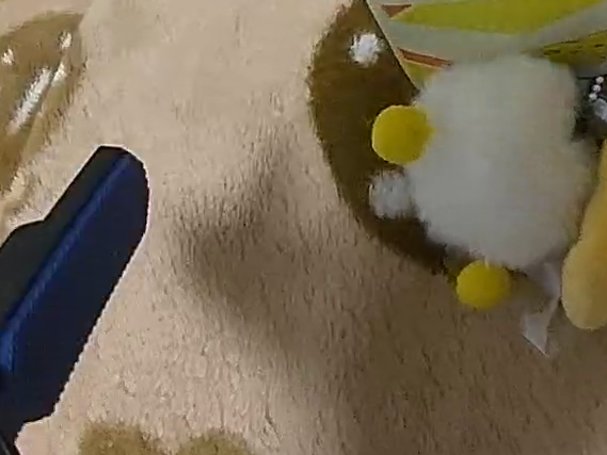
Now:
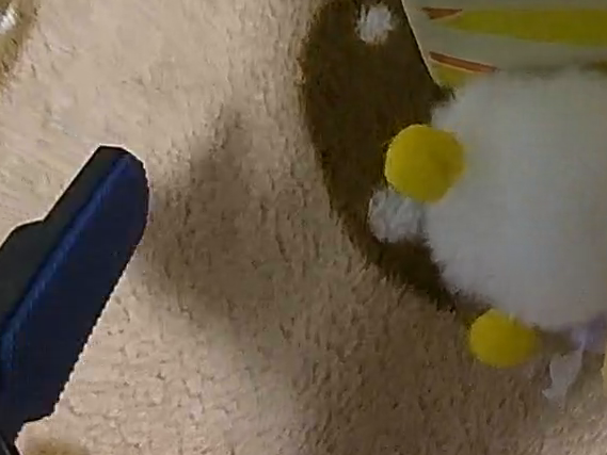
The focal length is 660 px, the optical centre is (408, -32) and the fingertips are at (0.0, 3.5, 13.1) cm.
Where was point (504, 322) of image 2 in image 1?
[481, 271]
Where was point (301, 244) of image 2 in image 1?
[316, 228]
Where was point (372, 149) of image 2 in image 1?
[367, 141]
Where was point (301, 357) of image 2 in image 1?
[321, 320]
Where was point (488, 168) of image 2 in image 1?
[450, 133]
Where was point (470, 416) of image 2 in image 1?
[467, 365]
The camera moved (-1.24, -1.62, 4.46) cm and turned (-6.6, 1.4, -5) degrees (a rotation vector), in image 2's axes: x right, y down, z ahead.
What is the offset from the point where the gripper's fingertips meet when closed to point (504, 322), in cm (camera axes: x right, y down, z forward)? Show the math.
Same point in image 1: (481, 271)
Lens distortion: too large to triangulate
Depth ≈ 13.8 cm
Right of the camera ≈ 2.2 cm
Down from the camera ≈ 8.3 cm
Offset = (right, down, depth) − fingertips = (2.2, 8.3, 13.8) − (0.0, 3.5, 13.1) = (2.2, 4.8, 0.7) cm
Between the fingers? no
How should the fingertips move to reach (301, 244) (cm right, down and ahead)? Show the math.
Same point in image 1: (316, 228)
Lens distortion: large, but it mostly cancels out here
Without the rotation = (316, 228) rotated by (6.6, -1.4, 5) degrees = (285, 135)
Disparity in y = 135 − 244 = -109 px
Pixels from centre = 135 − (-32) = 167 px
Depth = (focal length × move down − pixels from centre × move ahead) / disparity = (660 × (-1.62) − 167 × 4.46) / (-109) = (-1069.2 − 744.82) / (-109) = -1814.02 / (-109) = 16.6 cm
Right of the camera ≈ -2.9 cm
Down from the camera ≈ 7.5 cm
Offset = (right, down, depth) − fingertips = (-2.9, 7.5, 16.6) − (0.0, 3.5, 13.1) = (-2.9, 4.0, 3.5) cm
Between the fingers? no
